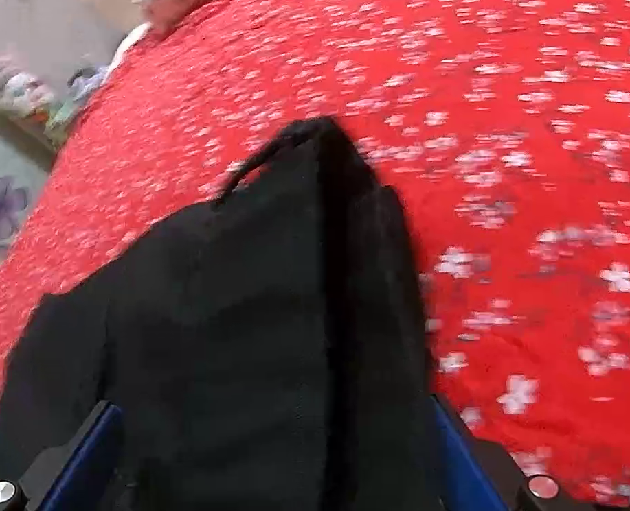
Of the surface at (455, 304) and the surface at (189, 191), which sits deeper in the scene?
surface at (189, 191)
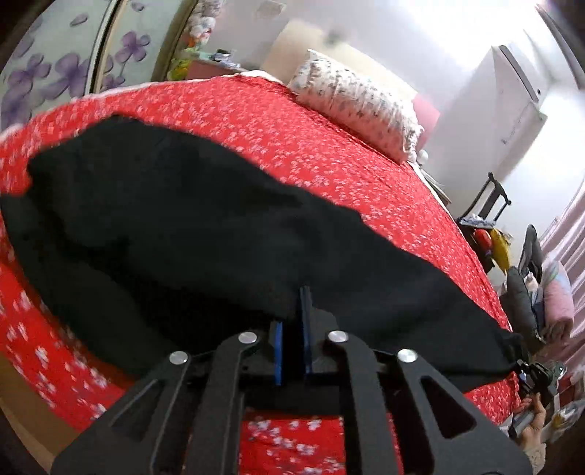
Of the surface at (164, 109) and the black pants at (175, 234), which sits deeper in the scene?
surface at (164, 109)
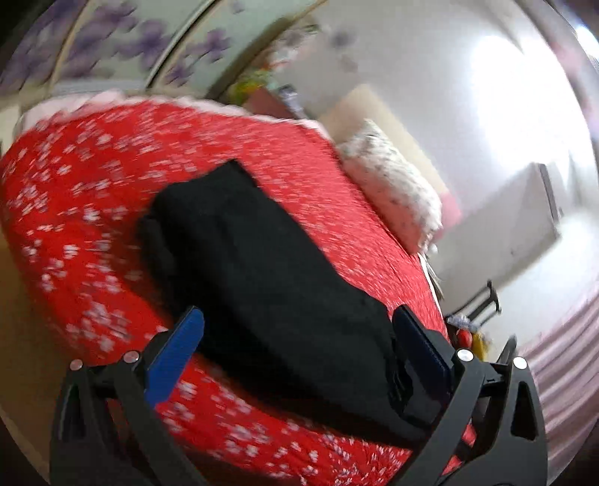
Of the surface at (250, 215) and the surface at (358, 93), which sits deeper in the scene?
surface at (358, 93)
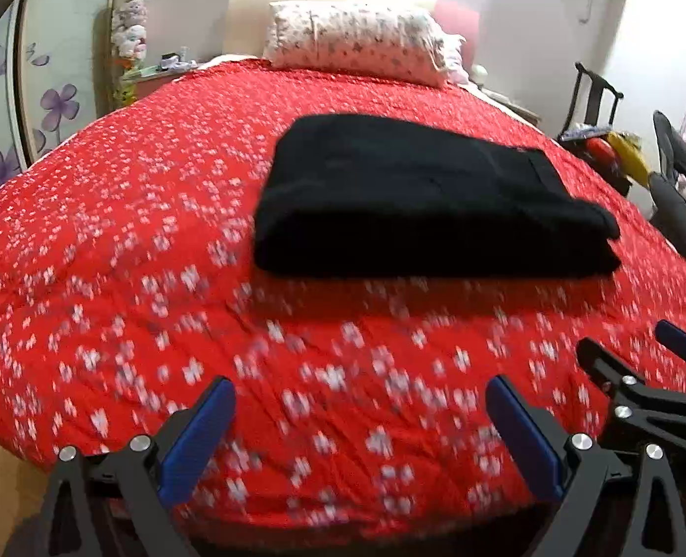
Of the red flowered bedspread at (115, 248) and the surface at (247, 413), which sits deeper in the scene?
red flowered bedspread at (115, 248)
